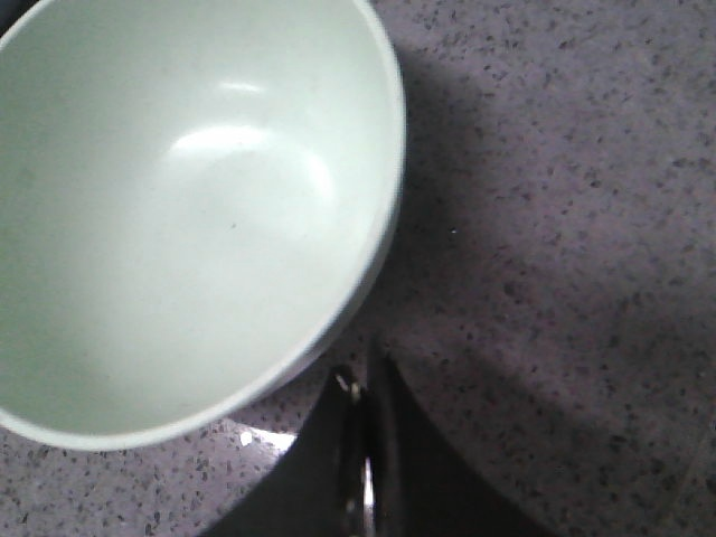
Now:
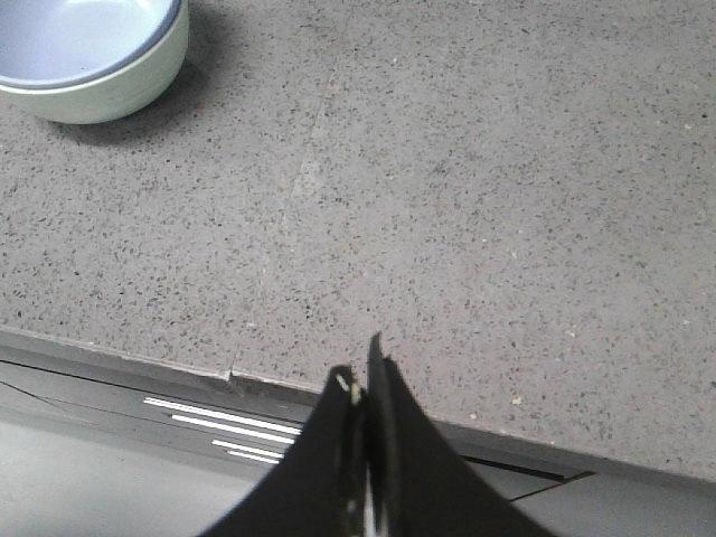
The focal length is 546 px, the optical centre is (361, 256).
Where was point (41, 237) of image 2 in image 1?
out of view
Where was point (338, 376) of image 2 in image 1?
on the gripper
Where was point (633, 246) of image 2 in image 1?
out of view
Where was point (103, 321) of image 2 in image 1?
out of view
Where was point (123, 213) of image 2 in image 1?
out of view
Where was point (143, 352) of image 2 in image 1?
out of view
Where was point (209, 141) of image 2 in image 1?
hidden
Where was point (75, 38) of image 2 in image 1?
[178, 123]
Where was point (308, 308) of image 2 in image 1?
out of view
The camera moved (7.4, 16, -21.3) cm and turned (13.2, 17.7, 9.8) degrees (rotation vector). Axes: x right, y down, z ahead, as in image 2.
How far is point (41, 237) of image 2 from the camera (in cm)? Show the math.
Same point in image 1: out of view, so can't triangulate
Estimated depth ≈ 31.0 cm
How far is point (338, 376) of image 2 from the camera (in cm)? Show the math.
Same point in image 1: it moves with the camera, so can't triangulate
Estimated depth ≈ 10.6 cm
